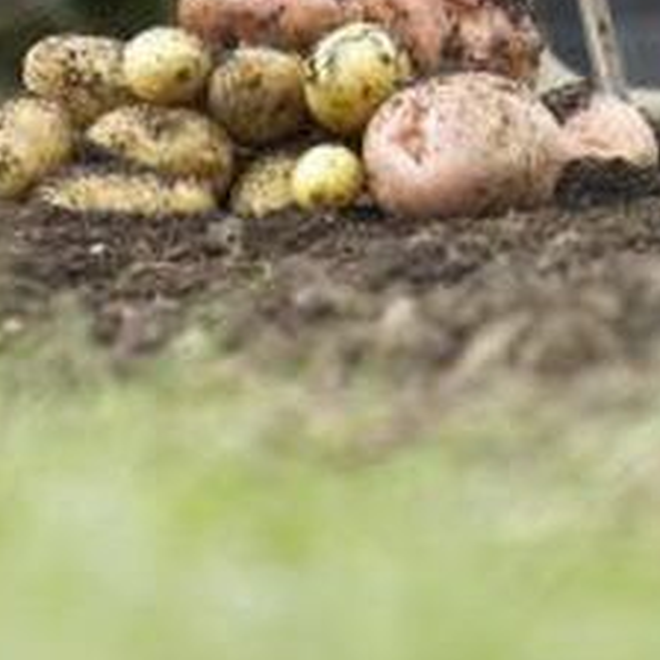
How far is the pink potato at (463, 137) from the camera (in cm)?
208.0
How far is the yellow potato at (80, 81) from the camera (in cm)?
228.5
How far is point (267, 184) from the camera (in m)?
2.223
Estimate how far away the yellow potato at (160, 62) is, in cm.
224.4
